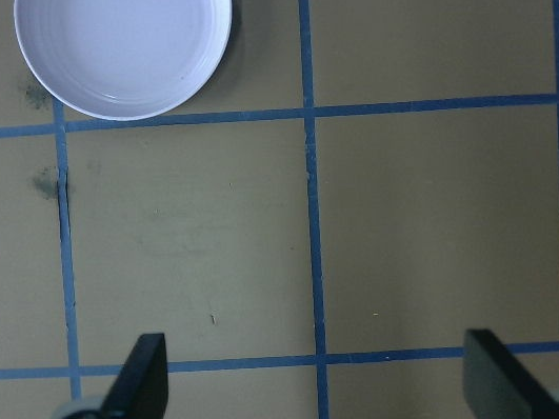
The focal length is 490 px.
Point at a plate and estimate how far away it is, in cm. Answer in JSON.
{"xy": [123, 14], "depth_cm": 46.4}
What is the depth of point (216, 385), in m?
0.48
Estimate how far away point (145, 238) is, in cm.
47.3
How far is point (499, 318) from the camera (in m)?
0.47
